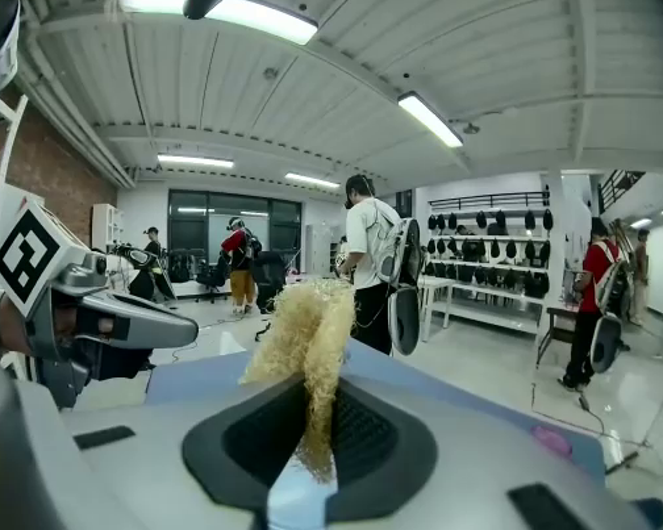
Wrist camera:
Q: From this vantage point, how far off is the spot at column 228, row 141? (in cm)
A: Estimated at 244.9 cm.
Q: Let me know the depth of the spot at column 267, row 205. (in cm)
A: 462.8 cm, roughly.
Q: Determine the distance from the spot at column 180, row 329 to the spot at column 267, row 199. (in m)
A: About 5.017 m, straight-line.
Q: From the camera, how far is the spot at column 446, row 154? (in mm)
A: Around 2749 mm.
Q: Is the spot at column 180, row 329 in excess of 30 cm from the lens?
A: No
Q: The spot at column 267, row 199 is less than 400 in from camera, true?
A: Yes
